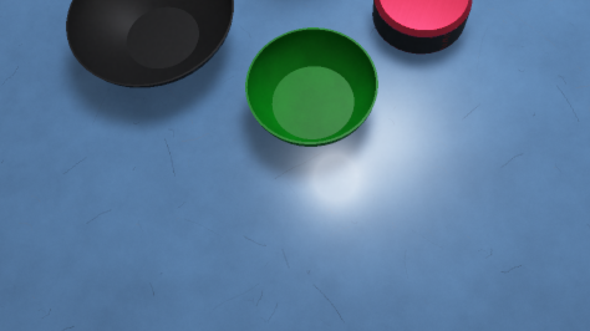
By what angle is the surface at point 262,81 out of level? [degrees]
60
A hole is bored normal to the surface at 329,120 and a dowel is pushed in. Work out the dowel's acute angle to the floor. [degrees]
90
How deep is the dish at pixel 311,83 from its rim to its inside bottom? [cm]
3
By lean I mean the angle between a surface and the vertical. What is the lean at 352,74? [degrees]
36
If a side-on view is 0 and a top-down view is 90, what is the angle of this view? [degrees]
69
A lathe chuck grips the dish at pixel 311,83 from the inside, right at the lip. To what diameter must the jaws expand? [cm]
10
